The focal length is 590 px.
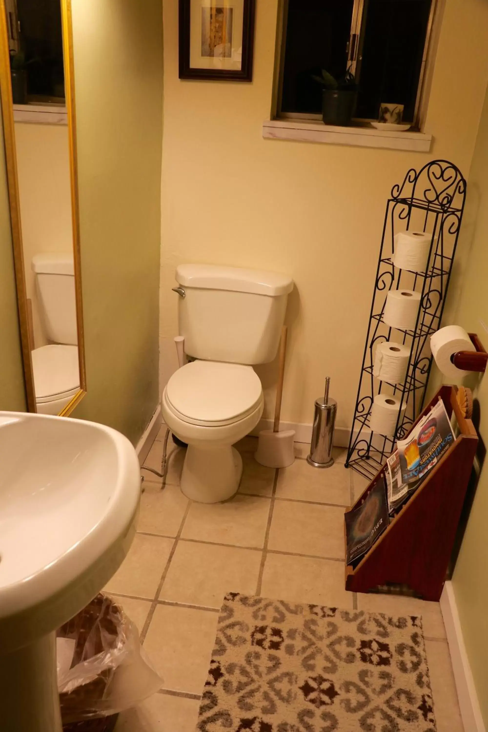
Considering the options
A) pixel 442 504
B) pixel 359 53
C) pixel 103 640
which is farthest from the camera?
pixel 359 53

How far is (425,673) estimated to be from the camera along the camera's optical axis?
1.65 meters

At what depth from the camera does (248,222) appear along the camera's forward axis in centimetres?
243

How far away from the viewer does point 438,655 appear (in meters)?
1.72

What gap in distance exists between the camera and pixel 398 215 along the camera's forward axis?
2.32 meters

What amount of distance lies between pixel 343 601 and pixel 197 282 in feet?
4.22

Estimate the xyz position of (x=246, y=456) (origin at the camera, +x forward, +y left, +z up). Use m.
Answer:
(2.62, -0.01, -0.40)

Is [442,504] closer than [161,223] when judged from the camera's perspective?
Yes

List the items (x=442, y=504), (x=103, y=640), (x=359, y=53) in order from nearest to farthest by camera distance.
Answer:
1. (x=103, y=640)
2. (x=442, y=504)
3. (x=359, y=53)

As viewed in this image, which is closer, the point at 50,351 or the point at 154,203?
the point at 50,351

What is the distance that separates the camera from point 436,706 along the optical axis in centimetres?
157

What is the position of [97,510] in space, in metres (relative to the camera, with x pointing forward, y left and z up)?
(1.08, 0.27, -0.26)

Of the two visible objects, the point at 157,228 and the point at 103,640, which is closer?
the point at 103,640

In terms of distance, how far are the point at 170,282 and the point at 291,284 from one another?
21.6 inches

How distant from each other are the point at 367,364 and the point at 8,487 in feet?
5.72

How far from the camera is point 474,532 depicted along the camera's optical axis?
66.4 inches

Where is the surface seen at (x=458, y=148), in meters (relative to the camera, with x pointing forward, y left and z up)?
(2.21, -0.80, 0.81)

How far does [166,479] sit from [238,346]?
62cm

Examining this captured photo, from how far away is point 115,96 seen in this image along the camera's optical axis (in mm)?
1870

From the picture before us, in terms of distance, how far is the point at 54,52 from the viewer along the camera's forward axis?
1.45 metres

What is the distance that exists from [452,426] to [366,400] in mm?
700

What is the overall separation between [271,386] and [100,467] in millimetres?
1597

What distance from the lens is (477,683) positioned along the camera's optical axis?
1501 millimetres
